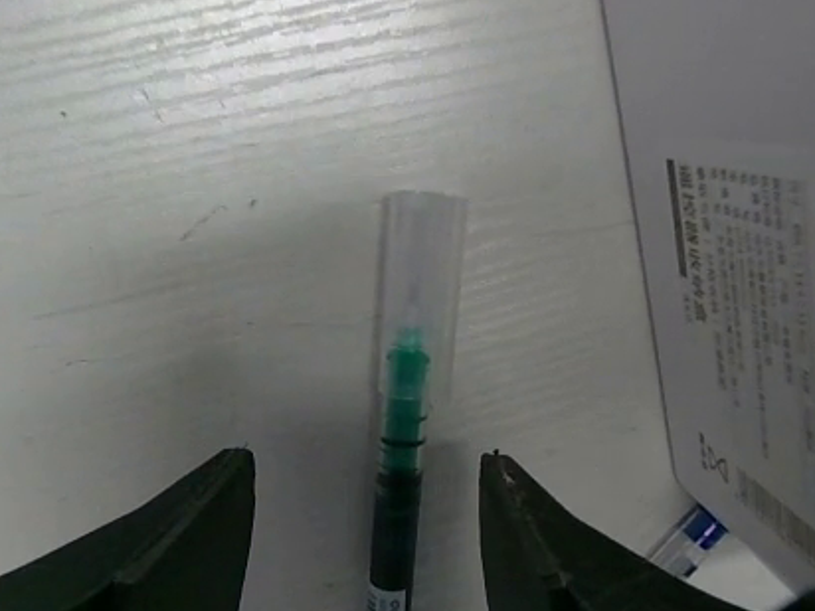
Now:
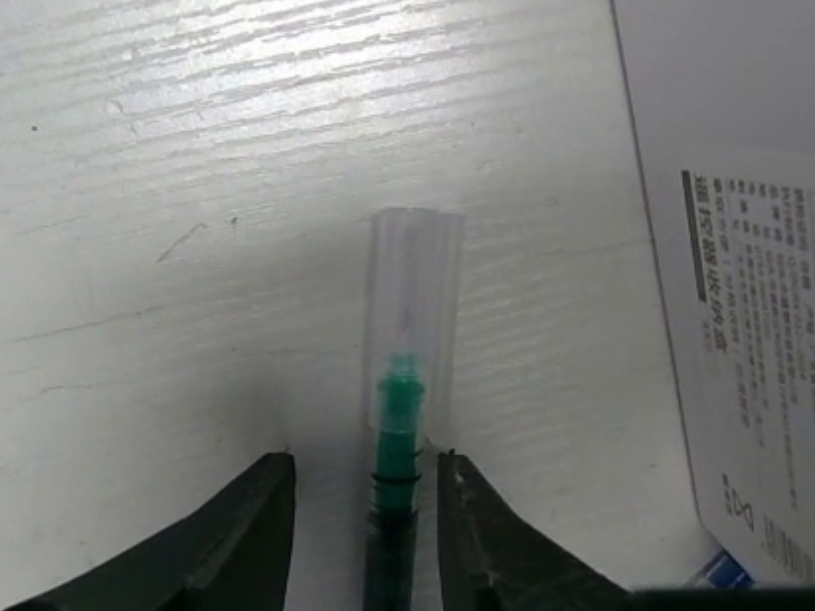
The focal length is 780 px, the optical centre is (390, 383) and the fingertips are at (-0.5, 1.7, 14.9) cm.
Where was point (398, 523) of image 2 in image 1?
[404, 483]
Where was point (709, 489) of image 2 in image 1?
[685, 447]
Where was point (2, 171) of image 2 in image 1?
[33, 154]
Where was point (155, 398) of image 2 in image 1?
[175, 369]
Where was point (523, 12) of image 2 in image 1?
[521, 11]
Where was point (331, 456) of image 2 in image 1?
[340, 422]
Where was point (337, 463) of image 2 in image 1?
[345, 428]
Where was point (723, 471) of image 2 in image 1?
[699, 430]
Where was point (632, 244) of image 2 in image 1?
[616, 225]
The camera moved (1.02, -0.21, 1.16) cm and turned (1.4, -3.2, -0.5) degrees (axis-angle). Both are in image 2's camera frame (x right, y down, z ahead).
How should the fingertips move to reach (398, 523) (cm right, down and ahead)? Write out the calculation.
In image 1: (404, 483)
Lens distortion: small
With the camera's turn undone = (404, 483) rotated by (-1.4, 3.2, 0.5) degrees = (447, 503)
Parallax in x = 447 - 398 = 49 px
Pixels from centre = 447 - 390 = 57 px
Depth = (focal length × move right - pixels from centre × move ahead) / parallax = (780 × 1.02 - 57 × 1.16) / 49 = (795.6 - 66.12) / 49 = 729.48 / 49 = 14.9 cm
Right of the camera = (x - centre x) × depth / focal length = (398 - 390) × 14.9 / 780 = 0.2 cm
Down from the camera = (y - centre y) × depth / focal length = (523 - 383) × 14.9 / 780 = 2.7 cm
From the fingertips = (right, down, depth) - fingertips = (0.2, 2.7, 14.9) - (-0.5, 1.7, 14.9) = (0.7, 1.0, 0.0) cm
Would closing now pinch that exact spot? yes
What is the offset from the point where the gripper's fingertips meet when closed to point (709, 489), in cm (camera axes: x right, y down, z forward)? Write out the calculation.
In image 1: (685, 447)
Lens distortion: small
With the camera's turn undone = (685, 447) rotated by (-1.4, 3.2, 0.5) degrees = (736, 471)
Parallax in x = 736 - 709 = 27 px
Pixels from centre = 736 - 390 = 346 px
Depth = (focal length × move right - pixels from centre × move ahead) / parallax = (780 × 1.02 - 346 × 1.16) / 27 = (795.6 - 401.36) / 27 = 394.24 / 27 = 14.6 cm
Right of the camera = (x - centre x) × depth / focal length = (709 - 390) × 14.6 / 780 = 6.0 cm
Down from the camera = (y - centre y) × depth / focal length = (489 - 383) × 14.6 / 780 = 2.0 cm
From the fingertips = (right, down, depth) - fingertips = (6.0, 2.0, 14.6) - (-0.5, 1.7, 14.9) = (6.5, 0.3, -0.3) cm
Would closing now pinch that exact spot? no
